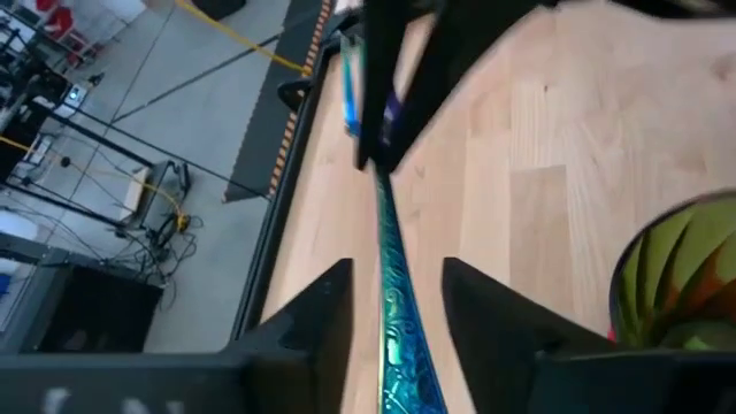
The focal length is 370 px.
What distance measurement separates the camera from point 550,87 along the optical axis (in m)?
0.364

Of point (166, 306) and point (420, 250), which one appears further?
point (166, 306)

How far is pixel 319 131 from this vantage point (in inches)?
21.76

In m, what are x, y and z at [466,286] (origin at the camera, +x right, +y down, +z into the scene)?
(0.023, 0.018, 0.088)

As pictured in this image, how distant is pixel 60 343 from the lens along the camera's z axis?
6.286 feet

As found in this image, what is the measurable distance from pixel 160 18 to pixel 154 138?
8.424ft

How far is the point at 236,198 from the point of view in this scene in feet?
7.651

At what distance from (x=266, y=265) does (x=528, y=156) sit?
0.336m

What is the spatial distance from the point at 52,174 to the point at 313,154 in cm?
365.9

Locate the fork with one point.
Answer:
(391,276)

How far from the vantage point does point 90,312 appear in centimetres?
205.9

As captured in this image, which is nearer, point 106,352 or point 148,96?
point 106,352

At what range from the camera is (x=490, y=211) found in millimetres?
346

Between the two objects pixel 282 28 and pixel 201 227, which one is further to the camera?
pixel 282 28

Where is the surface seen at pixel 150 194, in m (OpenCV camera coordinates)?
(-1.707, -0.121, 2.857)

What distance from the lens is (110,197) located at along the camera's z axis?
299.3cm

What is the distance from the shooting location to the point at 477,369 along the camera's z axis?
8.5cm

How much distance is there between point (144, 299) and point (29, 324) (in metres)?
0.529
